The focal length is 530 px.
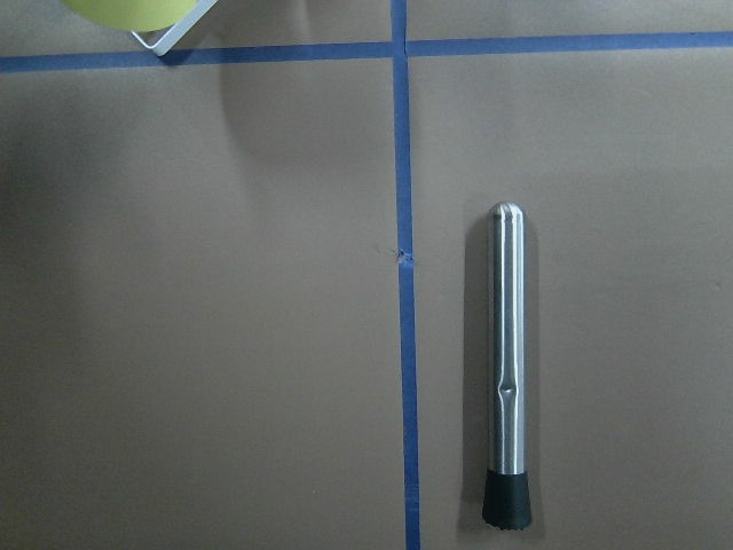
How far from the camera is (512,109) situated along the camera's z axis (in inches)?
13.53

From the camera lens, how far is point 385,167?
34.7 centimetres

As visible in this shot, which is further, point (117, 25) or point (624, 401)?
point (624, 401)

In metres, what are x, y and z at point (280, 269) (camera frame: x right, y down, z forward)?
(-0.058, -0.005, 0.352)

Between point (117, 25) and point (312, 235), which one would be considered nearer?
point (117, 25)

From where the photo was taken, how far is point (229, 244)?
0.35 meters

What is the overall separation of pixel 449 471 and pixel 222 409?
0.523ft

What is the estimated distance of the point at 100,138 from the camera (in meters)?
0.34

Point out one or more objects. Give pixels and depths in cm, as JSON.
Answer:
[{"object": "muddler", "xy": [505, 368], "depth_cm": 34.3}]

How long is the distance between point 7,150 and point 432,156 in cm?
27.7

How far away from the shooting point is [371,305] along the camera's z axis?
0.35 m

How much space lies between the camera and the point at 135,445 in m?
0.36

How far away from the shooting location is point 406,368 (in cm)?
35.7

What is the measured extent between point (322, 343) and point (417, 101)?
0.557ft

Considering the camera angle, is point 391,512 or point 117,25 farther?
point 391,512

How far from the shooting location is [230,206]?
34.9cm

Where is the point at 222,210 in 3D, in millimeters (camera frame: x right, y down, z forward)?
(-95, -44, 349)

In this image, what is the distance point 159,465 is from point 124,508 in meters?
0.04
